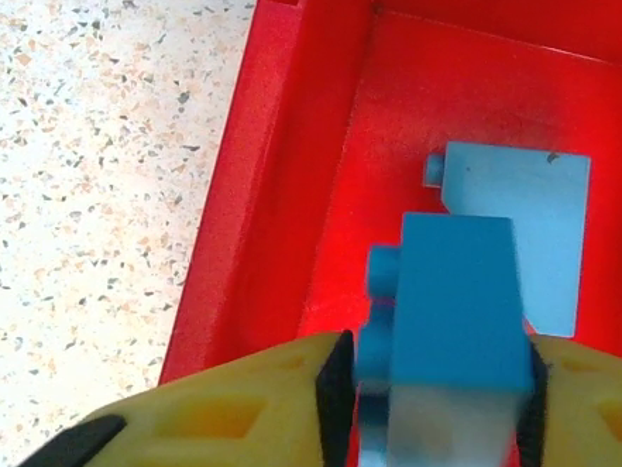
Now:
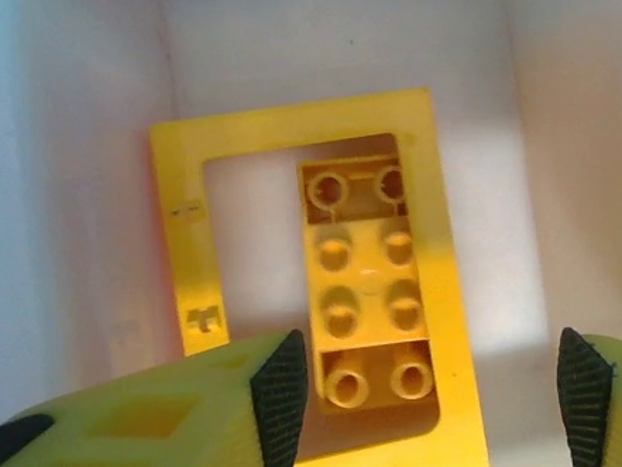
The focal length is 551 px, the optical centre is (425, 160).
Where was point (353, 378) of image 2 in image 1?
out of view
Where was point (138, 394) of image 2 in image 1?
on the gripper
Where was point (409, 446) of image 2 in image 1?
out of view
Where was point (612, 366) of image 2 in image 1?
on the gripper
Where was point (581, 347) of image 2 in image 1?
on the gripper
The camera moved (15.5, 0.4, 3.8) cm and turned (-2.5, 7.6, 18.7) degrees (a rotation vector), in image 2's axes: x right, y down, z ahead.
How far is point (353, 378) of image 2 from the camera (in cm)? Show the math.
Same point in image 1: out of view, so can't triangulate
Depth ~ 13.3 cm
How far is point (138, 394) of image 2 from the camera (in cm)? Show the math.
Same point in image 1: it moves with the camera, so can't triangulate
Depth ~ 6.8 cm
